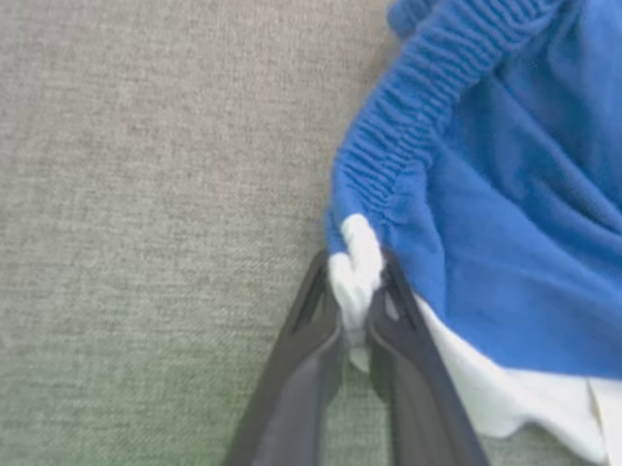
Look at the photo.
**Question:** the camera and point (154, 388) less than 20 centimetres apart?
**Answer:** yep

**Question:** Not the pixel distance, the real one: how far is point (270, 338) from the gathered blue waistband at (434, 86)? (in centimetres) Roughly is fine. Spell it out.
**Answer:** seven centimetres

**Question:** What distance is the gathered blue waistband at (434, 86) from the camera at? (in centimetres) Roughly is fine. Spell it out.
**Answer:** ten centimetres

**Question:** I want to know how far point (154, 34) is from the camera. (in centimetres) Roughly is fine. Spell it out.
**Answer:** thirteen centimetres

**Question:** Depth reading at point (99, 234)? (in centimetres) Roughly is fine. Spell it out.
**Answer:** eleven centimetres

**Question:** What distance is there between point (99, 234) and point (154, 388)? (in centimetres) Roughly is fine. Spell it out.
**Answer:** four centimetres

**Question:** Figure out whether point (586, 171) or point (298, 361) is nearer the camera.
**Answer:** point (298, 361)

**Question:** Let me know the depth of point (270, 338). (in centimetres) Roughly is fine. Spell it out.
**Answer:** ten centimetres

